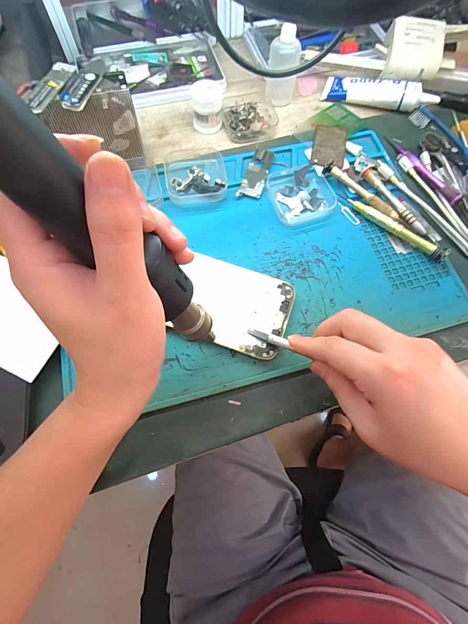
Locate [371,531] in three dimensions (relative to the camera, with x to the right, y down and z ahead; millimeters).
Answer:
(196, 314, 449)

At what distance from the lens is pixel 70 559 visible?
830mm

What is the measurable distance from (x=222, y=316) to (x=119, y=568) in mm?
925

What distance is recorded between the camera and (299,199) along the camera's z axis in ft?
1.100

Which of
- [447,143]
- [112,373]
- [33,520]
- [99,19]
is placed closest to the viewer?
[112,373]

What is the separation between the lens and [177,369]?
27.1 cm

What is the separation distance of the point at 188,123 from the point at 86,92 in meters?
0.146

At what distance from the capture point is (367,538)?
0.441m

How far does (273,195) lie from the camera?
0.337 metres

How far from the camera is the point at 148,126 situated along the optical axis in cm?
37.8

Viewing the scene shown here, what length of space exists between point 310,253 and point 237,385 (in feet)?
0.495

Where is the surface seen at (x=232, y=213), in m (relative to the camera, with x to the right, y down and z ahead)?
(-0.002, -0.104, 0.332)

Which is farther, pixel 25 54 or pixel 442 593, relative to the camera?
pixel 442 593

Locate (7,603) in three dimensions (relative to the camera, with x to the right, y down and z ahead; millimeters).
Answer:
(-136, 176, 189)

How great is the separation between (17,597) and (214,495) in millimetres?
255

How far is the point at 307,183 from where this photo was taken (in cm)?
34.7

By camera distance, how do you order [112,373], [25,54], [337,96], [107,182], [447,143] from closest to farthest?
[107,182], [112,373], [25,54], [447,143], [337,96]

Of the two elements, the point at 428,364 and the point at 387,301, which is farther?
the point at 387,301

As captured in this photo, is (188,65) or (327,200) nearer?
(327,200)

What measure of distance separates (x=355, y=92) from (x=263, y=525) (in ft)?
1.869

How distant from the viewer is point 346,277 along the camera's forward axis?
0.309m

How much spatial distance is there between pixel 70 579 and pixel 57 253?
1042 millimetres

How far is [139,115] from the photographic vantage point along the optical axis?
38.4cm
